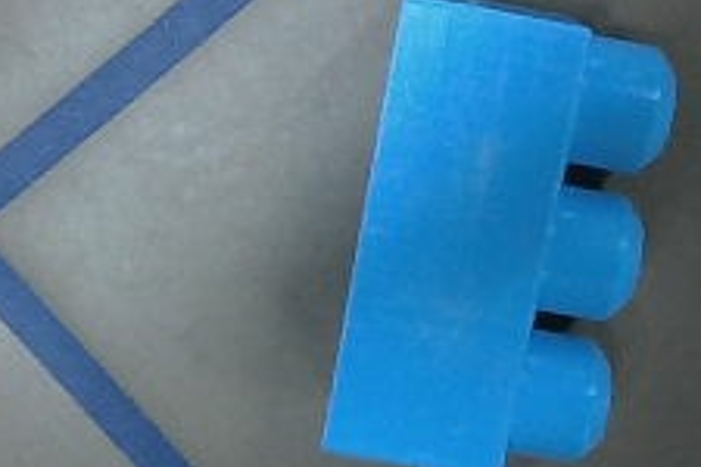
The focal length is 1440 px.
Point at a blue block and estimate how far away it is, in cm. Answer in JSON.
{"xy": [509, 94], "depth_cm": 28.1}
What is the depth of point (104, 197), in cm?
31.4
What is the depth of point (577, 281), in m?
0.291
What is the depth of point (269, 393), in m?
0.323
